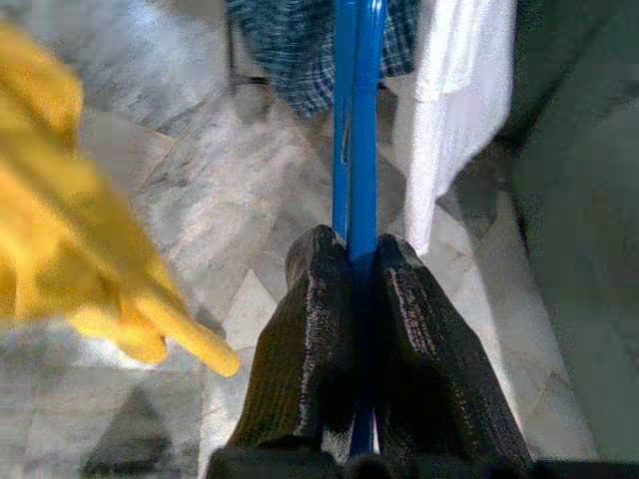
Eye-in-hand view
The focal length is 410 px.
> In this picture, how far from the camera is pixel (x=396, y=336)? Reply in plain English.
I'd estimate 63 mm.
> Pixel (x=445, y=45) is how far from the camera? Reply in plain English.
422 mm or so.
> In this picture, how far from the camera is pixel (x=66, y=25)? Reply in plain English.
Looks like 1056 mm.
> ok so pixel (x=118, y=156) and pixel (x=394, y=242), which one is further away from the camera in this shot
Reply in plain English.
Pixel (x=118, y=156) is farther.
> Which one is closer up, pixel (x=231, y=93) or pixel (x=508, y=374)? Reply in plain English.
Looks like pixel (x=508, y=374).
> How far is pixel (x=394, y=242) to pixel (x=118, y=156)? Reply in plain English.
About 934 mm, straight-line.
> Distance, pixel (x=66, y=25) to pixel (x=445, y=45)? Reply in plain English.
1080 mm
